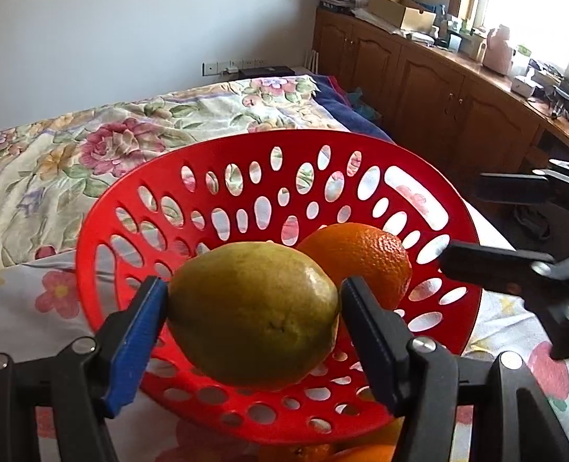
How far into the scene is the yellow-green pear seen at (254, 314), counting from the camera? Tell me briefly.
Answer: 9.7cm or so.
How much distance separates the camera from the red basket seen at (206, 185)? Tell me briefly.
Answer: 25.3cm or so.
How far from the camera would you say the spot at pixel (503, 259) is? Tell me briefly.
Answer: About 10.7cm from the camera.
